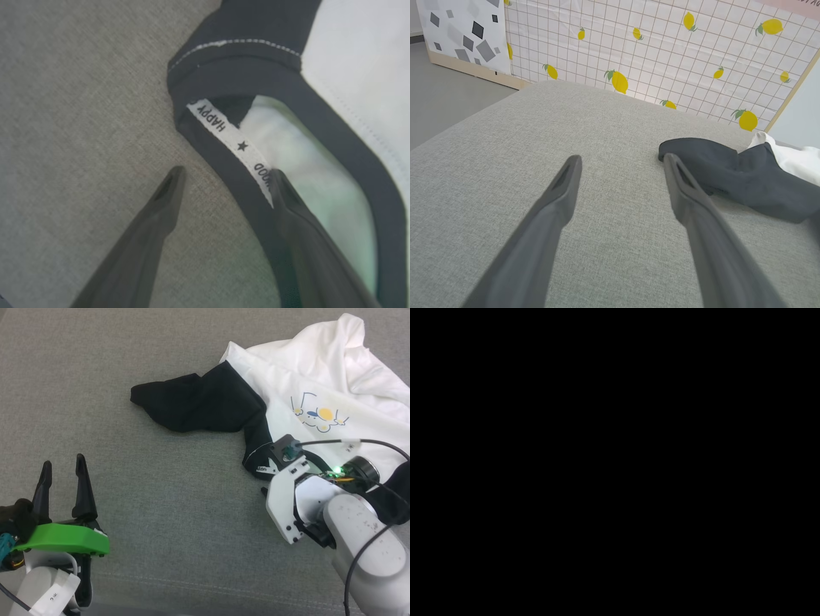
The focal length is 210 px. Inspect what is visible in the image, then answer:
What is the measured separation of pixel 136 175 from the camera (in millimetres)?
104

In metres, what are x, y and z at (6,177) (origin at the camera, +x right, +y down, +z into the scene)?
(-0.105, 0.012, 0.113)

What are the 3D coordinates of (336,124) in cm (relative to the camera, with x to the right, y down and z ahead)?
(5.6, -1.3, 8.6)

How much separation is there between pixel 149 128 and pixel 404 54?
121 millimetres

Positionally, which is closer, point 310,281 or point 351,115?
point 310,281

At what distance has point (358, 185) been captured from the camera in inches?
3.48

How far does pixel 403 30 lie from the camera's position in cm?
8.4

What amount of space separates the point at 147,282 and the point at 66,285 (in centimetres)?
7.4

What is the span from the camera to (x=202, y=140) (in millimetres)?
97

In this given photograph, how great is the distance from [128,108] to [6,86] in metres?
0.067

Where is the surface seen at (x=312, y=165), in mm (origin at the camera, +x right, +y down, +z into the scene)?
(50, 5, 95)

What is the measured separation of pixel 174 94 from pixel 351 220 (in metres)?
0.097

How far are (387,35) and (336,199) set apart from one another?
0.249ft

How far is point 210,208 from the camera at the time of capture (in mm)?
101

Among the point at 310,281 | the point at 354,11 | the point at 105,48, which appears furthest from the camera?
the point at 105,48

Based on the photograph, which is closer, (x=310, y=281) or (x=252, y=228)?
(x=310, y=281)

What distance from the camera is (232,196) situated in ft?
0.327

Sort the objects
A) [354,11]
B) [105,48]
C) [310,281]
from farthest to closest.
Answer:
1. [105,48]
2. [354,11]
3. [310,281]

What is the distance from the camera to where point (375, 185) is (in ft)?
0.281

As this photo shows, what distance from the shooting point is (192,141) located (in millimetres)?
98

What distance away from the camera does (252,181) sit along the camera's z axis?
9.5 cm

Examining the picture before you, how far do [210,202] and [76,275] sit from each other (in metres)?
0.082

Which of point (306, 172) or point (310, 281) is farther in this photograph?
point (306, 172)
